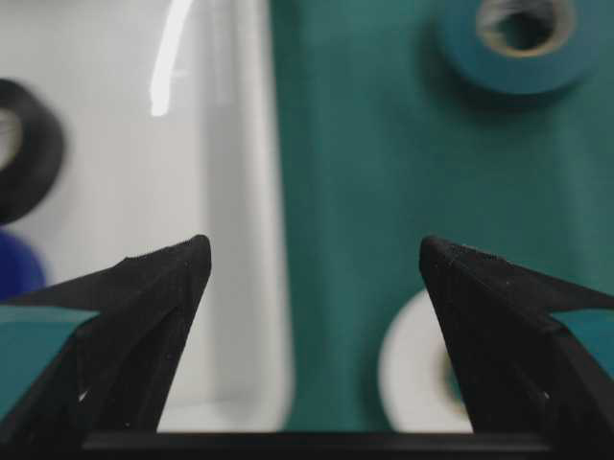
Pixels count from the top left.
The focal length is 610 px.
**Question:** closer to camera: pixel (238, 342) or pixel (68, 89)?
(A) pixel (68, 89) (B) pixel (238, 342)
**Answer:** B

**Question:** Depth estimate for pixel (55, 31), please.
(A) 22.5 cm (B) 32.3 cm (C) 46.4 cm (D) 66.7 cm
**Answer:** B

**Question:** From the camera, how far is pixel (153, 214)?
(A) 28.3 cm (B) 43.7 cm
**Answer:** A

**Question:** Measure how far pixel (399, 249) and pixel (238, 342) are from each other.
(A) 8.0 cm (B) 4.2 cm
**Answer:** A

**Question:** I'm wondering how far pixel (55, 31) is from pixel (153, 214).
(A) 25.3 cm (B) 12.2 cm
**Answer:** B

